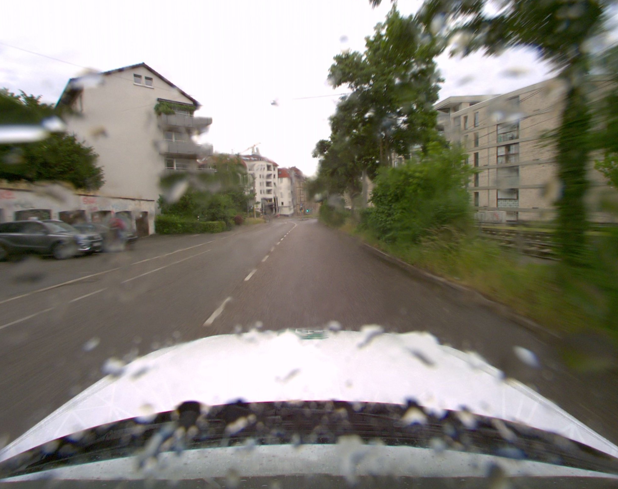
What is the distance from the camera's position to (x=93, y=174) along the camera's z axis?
2342 centimetres

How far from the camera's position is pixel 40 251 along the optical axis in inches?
471

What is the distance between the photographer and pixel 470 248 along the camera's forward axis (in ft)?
24.2

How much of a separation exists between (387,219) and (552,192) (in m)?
6.80

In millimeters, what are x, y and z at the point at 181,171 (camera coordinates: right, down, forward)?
(-13491, -7578, 31180)

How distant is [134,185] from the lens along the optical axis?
29.5 metres

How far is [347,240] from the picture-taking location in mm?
16933

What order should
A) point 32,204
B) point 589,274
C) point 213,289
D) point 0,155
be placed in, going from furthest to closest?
point 0,155
point 32,204
point 213,289
point 589,274

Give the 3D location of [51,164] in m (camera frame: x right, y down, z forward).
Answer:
(-18.45, -5.63, 20.86)

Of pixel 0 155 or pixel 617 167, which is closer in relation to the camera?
pixel 617 167

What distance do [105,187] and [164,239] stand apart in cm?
1068

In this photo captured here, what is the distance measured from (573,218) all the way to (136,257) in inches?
551

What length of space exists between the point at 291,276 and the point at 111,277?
5175 mm

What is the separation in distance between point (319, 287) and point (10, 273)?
9.58 meters

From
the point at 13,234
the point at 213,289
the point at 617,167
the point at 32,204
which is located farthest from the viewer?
the point at 32,204

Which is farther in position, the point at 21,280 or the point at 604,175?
the point at 21,280

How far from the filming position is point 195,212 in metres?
29.1

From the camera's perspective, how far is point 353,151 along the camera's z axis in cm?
1529

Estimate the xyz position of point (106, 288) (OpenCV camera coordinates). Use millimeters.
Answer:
(-4779, 1003, 7202)

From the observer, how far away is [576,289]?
15.2 ft

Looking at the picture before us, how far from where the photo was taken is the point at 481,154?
43.8 metres

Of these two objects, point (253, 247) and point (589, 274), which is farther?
point (253, 247)

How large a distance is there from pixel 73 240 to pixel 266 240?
31.8 feet
